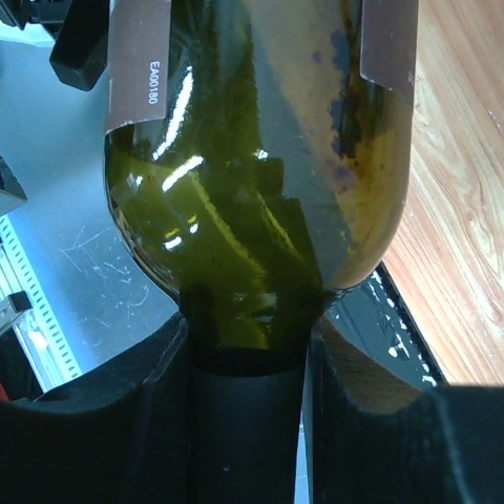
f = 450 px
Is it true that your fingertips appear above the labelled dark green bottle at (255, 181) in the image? no
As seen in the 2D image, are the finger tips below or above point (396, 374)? above
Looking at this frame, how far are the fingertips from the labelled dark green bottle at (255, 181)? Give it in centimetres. 6.5
